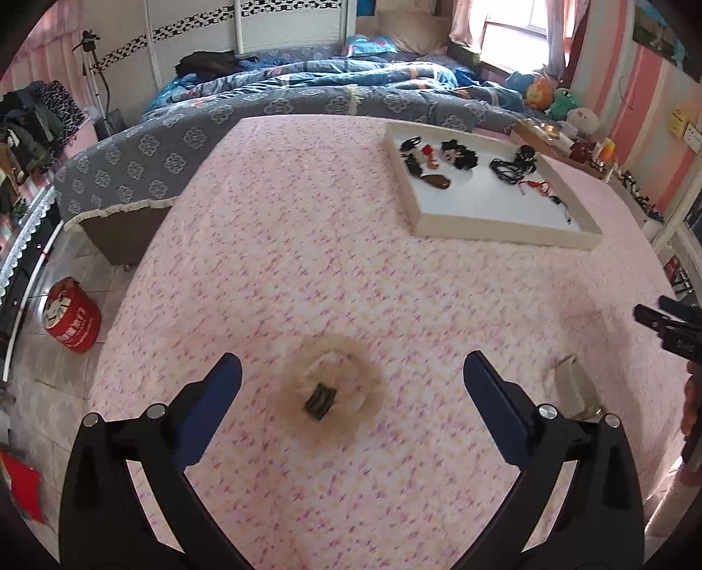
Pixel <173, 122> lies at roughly sixty centimetres from the camera.
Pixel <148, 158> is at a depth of sixty-five centimetres.
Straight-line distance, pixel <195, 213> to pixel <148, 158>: sixty-eight centimetres.
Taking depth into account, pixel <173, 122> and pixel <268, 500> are ninety-three centimetres apart.
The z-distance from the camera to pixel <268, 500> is fourteen centimetres.
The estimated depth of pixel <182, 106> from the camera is one hundred six centimetres.
